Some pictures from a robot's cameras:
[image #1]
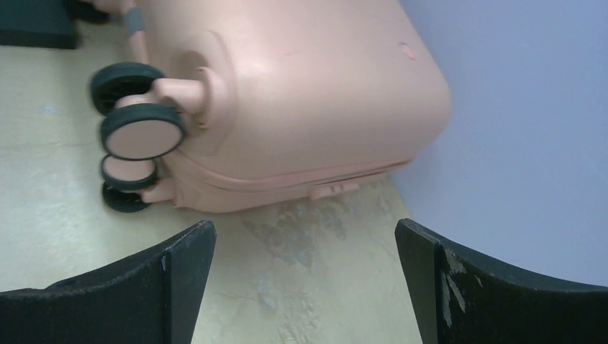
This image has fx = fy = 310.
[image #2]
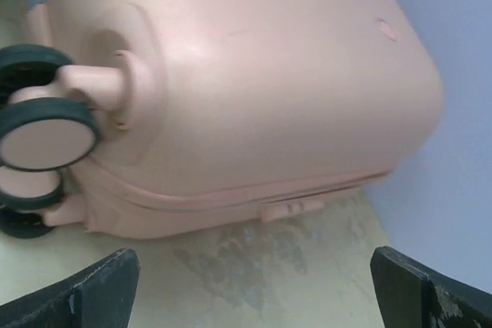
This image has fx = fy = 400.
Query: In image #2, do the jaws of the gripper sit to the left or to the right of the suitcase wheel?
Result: Right
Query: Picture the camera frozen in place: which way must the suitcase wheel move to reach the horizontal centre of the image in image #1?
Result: Right
